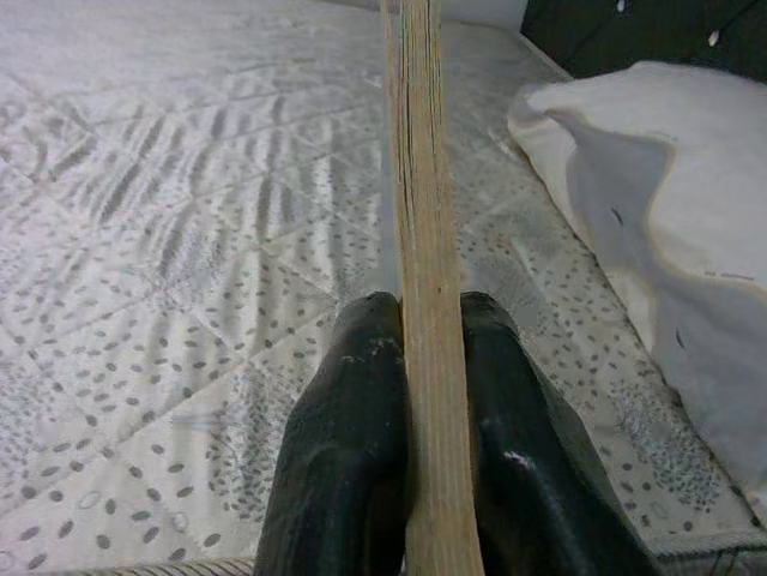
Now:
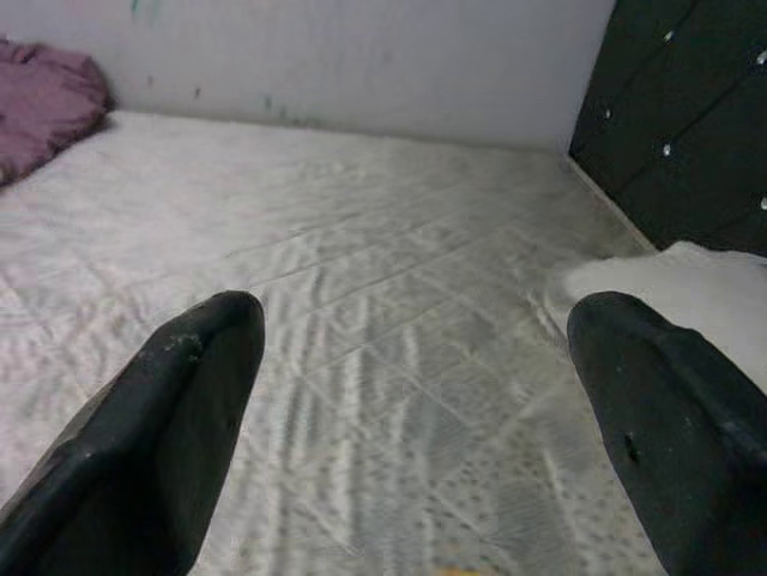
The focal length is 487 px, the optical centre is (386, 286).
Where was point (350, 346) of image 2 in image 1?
[317, 154]
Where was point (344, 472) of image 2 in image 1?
[322, 242]
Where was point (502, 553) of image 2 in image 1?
hidden
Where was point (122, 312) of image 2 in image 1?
[57, 114]
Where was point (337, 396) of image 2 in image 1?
[309, 188]
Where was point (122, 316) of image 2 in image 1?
[58, 117]
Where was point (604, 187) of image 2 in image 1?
[556, 58]
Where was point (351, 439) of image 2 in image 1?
[327, 220]
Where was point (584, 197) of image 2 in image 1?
[537, 65]
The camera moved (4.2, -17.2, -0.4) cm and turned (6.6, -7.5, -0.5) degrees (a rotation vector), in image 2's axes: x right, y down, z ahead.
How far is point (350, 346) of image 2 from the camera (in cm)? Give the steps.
Match in image 1: (317, 154)
Lens distortion: small
With the camera's turn undone = (317, 154) rotated by (-6.6, 7.5, 0.5) degrees = (383, 213)
Parallax in y = 213 - 346 = -133 px
Pixels from centre = 213 - 286 = -73 px
Depth = (focal length × move down - pixels from centre × move ahead) / parallax = (487 × (-17.2) - (-73) × (-0.4)) / (-133) = (-8376.4 - 29.2) / (-133) = -8405.6 / (-133) = 63.2 cm
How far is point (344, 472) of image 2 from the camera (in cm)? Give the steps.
Match in image 1: (322, 242)
Lens distortion: small
With the camera's turn undone = (322, 242) rotated by (-6.6, 7.5, 0.5) degrees = (386, 298)
Parallax in y = 298 - 472 = -174 px
Pixels from centre = 298 - 286 = 12 px
Depth = (focal length × move down - pixels from centre × move ahead) / parallax = (487 × (-17.2) - 12 × (-0.4)) / (-174) = (-8376.4 - (-4.8)) / (-174) = -8371.6 / (-174) = 48.1 cm
